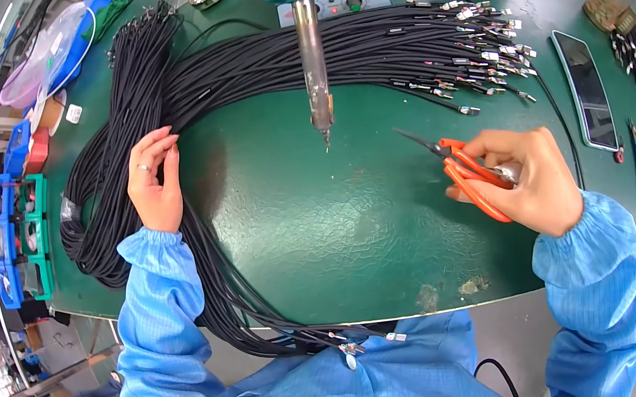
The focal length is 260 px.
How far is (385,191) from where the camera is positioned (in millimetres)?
252

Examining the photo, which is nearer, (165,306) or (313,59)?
(313,59)

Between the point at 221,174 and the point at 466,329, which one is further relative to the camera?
the point at 466,329

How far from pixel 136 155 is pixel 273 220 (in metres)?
0.174

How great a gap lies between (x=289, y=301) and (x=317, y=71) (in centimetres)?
22.6

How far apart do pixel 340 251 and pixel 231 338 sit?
7.13 inches

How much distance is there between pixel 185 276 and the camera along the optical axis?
0.248 metres

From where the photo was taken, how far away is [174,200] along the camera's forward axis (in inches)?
10.17

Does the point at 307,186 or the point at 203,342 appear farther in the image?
the point at 203,342

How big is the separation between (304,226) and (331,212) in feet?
0.103

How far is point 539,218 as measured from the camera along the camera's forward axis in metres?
0.135

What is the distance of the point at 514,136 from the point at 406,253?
0.150 meters

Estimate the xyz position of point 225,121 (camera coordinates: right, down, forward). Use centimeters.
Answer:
(-11.0, -9.6, 29.7)

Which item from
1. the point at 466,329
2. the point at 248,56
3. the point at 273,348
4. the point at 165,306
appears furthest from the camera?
the point at 466,329

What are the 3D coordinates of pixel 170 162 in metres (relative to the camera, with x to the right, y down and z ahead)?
(-0.164, -0.046, 0.263)

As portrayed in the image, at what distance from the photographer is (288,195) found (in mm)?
276

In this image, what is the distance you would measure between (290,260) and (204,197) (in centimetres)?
13.2

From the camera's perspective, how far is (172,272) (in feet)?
0.786

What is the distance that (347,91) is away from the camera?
261 millimetres

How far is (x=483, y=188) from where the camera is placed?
0.158 meters

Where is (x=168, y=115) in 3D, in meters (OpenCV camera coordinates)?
(-0.195, -0.116, 0.297)

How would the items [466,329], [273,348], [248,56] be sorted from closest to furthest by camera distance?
[248,56] < [273,348] < [466,329]

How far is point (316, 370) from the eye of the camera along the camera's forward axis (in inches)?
9.35
